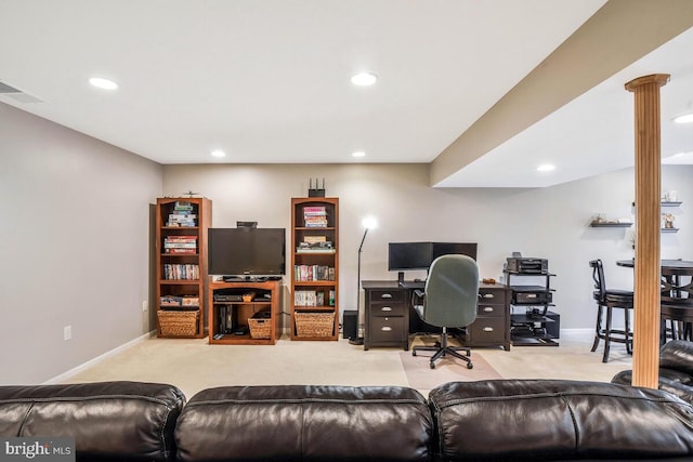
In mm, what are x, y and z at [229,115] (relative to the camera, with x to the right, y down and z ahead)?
(-941, -928, 2723)

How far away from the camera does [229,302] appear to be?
4.19 m

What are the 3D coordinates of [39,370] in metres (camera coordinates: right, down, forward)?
(-2.58, 1.17, 2.85)

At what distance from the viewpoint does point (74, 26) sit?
1543mm

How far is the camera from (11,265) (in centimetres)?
261

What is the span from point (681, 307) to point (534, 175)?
5.57 ft

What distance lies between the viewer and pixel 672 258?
4.40 m

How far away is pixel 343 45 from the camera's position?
1694 millimetres

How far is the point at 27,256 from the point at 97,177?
108 cm

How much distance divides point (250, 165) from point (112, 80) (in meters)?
2.54

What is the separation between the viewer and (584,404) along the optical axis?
2.74ft

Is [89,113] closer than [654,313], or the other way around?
[654,313]

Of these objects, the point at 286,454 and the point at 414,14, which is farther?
the point at 414,14

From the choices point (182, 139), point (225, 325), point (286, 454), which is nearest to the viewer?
point (286, 454)

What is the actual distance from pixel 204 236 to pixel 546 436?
14.1 ft

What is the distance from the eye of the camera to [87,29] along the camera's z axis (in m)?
1.57

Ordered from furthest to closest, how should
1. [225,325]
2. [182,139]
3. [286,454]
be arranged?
[225,325] → [182,139] → [286,454]

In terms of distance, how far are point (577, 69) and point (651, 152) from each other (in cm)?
51

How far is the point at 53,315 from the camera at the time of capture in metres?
2.98

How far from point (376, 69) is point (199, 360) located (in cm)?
330

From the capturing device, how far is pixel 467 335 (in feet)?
12.9

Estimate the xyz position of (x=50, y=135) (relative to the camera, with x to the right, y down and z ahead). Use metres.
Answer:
(-2.58, -0.83, 2.96)

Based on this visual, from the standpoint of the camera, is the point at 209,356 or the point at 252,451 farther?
the point at 209,356
